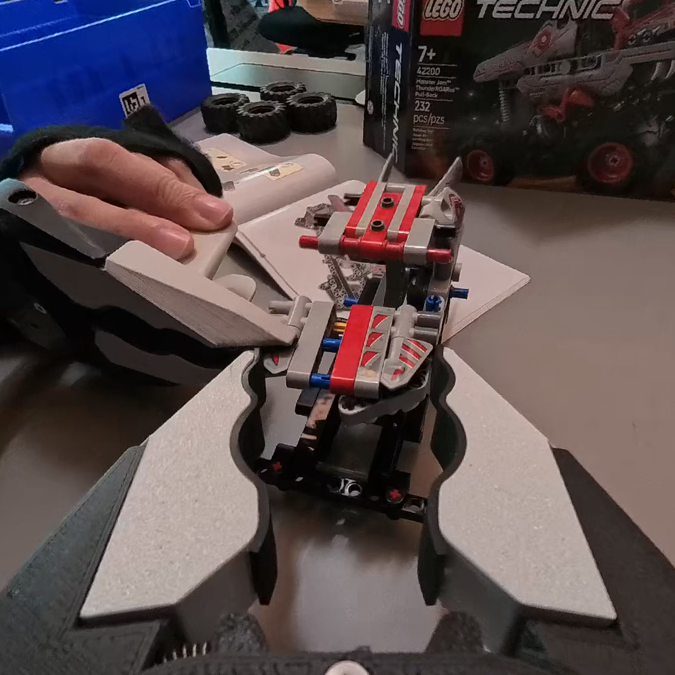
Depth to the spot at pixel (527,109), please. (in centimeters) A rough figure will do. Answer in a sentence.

From where the picture was taken, the spot at pixel (527,109) is about 35 centimeters away.

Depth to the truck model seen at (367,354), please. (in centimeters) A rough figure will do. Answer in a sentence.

From where the picture was taken, the truck model seen at (367,354) is about 14 centimeters away.

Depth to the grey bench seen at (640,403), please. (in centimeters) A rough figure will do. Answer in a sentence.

From where the picture was taken, the grey bench seen at (640,403) is about 21 centimeters away.

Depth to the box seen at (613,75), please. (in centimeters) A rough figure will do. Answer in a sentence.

From where the picture was taken, the box seen at (613,75) is about 32 centimeters away.

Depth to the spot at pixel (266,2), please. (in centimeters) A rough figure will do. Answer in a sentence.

From where the picture was taken, the spot at pixel (266,2) is about 325 centimeters away.

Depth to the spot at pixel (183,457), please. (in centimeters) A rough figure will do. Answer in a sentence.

From where the picture was taken, the spot at pixel (183,457) is about 9 centimeters away.

